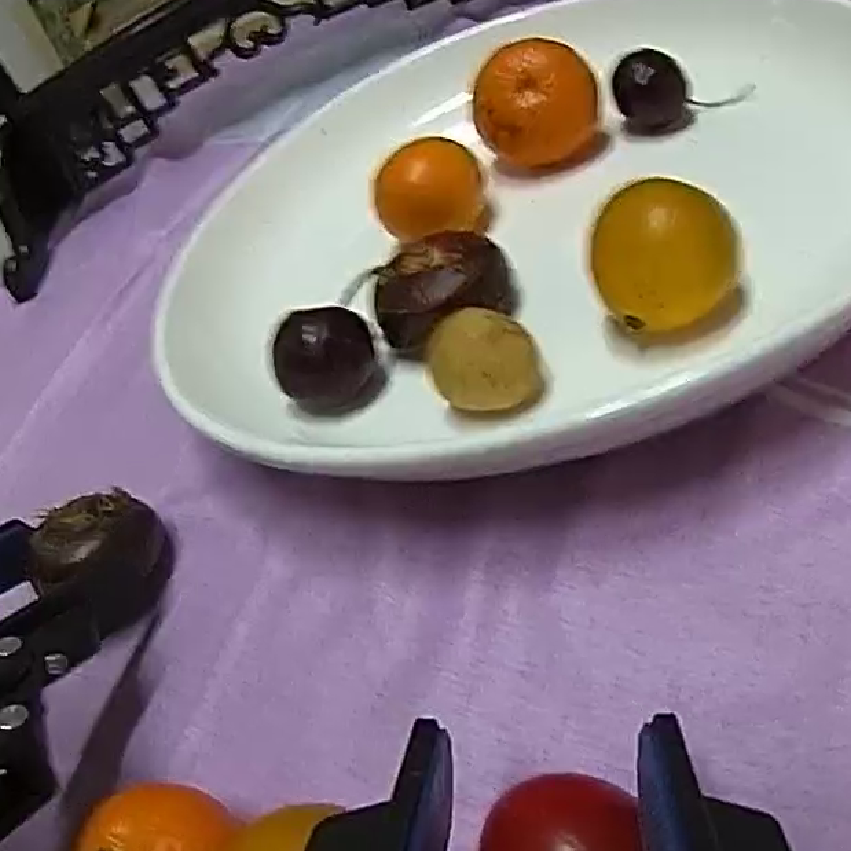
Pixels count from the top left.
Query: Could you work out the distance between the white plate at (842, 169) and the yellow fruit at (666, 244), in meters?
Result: 0.09 meters
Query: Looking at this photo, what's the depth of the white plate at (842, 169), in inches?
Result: 9 inches
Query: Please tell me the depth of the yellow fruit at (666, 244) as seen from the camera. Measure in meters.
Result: 0.18 meters
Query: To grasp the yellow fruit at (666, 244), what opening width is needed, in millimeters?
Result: 34 millimeters
